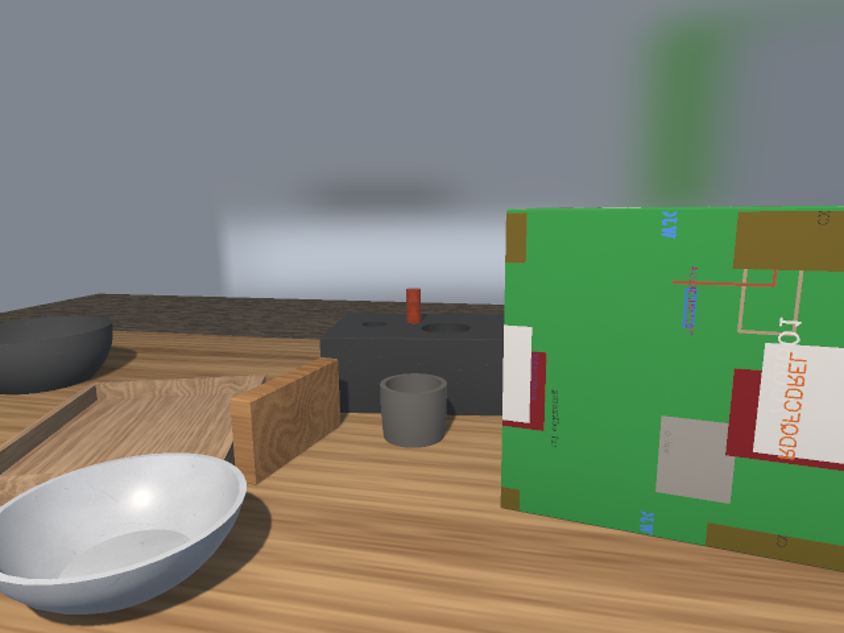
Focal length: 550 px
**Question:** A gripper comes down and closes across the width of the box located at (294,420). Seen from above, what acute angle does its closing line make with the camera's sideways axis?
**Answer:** 23 degrees

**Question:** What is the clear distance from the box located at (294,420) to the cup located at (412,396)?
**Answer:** 1.3 in

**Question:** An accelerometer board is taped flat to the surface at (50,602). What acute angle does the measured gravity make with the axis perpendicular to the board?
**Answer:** 60 degrees

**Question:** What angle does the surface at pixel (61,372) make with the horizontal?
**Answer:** 62 degrees

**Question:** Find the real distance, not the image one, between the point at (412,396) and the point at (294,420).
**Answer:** 3.0 in

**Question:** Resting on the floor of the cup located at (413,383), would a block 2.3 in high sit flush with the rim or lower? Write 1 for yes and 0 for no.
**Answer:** 0

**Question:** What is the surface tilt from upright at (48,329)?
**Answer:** 7 degrees

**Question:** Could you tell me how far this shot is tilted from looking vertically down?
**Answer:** 79 degrees

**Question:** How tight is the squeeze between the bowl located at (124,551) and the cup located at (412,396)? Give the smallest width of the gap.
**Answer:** 4.6 in

